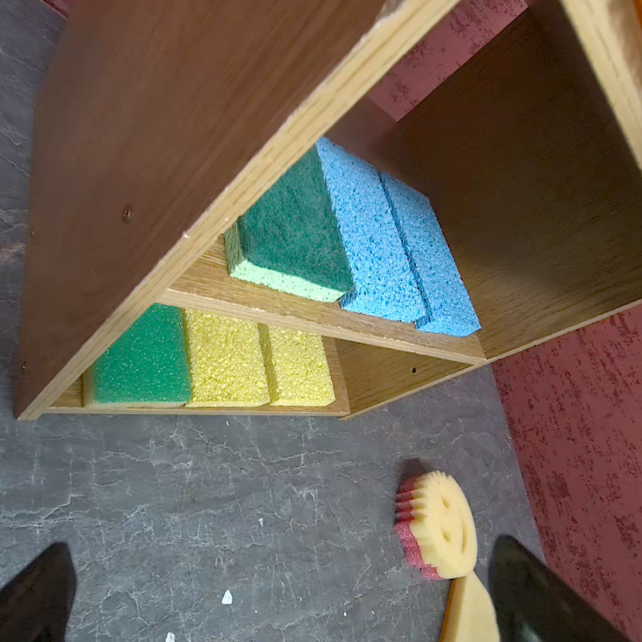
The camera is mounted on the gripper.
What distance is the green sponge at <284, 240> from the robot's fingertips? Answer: The green sponge at <284, 240> is 139mm away.
